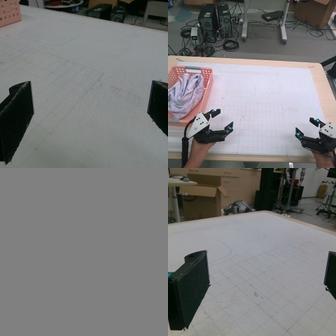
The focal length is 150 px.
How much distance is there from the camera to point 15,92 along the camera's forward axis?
0.077 m

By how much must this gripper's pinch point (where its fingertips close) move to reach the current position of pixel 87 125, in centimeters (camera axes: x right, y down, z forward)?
(0.3, 4.5, 7.4)

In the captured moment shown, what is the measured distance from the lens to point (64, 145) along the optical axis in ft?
0.544

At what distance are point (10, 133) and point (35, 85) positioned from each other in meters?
0.180

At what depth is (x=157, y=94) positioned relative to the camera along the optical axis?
8.9 cm

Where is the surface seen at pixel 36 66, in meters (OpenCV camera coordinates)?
(-0.091, -0.032, 0.282)

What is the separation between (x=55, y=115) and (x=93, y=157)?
2.73 inches

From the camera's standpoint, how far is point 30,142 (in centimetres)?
16.7

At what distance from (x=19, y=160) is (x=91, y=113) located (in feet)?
0.325

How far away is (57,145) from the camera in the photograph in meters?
0.165

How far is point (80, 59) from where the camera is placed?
1.000 feet

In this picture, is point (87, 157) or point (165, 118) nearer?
point (165, 118)

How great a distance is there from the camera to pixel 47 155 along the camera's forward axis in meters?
0.157

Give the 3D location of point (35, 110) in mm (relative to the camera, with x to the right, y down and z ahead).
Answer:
(-66, 35, 202)

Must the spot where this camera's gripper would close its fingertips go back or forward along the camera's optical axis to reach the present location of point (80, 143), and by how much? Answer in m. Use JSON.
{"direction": "forward", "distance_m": 0.056}

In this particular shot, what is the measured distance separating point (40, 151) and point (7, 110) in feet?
0.366

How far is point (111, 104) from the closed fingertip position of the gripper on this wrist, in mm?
110

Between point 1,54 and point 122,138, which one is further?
point 1,54

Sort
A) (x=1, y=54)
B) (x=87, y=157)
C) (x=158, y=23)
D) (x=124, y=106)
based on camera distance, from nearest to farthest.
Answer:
1. (x=87, y=157)
2. (x=124, y=106)
3. (x=1, y=54)
4. (x=158, y=23)

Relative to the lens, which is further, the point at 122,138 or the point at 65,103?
the point at 65,103

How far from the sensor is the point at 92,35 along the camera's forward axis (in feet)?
1.326

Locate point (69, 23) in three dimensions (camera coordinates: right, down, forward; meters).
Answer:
(-0.045, -0.190, 0.474)

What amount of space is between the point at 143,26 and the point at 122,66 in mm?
1881

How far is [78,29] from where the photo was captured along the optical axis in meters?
0.433

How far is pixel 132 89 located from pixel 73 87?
0.092 metres

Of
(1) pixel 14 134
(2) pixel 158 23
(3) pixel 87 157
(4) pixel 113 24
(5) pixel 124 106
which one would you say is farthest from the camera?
(2) pixel 158 23

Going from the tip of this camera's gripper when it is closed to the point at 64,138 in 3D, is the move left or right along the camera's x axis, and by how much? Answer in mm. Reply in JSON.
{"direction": "left", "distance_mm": 24}
